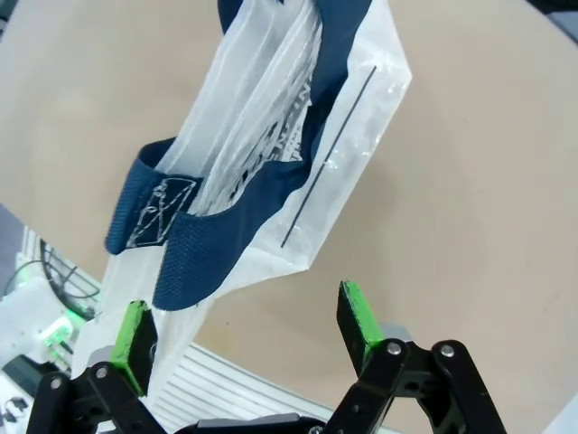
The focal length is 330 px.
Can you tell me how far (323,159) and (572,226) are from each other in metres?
0.320

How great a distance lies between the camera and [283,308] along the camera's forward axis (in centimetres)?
38.6

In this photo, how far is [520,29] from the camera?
0.267 metres

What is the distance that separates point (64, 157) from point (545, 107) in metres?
0.656

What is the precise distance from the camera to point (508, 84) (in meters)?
0.286

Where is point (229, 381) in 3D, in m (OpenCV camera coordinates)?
(-0.120, 0.317, 0.602)

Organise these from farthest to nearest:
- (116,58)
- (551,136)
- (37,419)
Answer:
(116,58)
(551,136)
(37,419)

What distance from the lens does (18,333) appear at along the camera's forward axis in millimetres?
480

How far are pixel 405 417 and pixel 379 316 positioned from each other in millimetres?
170

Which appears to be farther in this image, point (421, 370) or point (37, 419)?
point (421, 370)

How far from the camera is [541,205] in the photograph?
0.301 m

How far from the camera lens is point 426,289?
1.137 ft

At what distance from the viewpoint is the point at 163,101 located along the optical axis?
1.215ft

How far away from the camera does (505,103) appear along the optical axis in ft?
0.957

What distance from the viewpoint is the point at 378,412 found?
7.3 centimetres

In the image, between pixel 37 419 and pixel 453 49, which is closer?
pixel 37 419

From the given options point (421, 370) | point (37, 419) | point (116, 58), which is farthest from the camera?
point (116, 58)

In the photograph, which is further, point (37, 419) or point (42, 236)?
point (42, 236)

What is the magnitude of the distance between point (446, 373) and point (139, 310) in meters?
0.117

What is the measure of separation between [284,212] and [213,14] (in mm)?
260

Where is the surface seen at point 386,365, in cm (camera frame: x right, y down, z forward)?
(2.9, 4.3, 8.9)

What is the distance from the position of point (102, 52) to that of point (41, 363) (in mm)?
695

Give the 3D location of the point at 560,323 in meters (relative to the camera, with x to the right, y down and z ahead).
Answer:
(0.360, 0.133, 0.315)
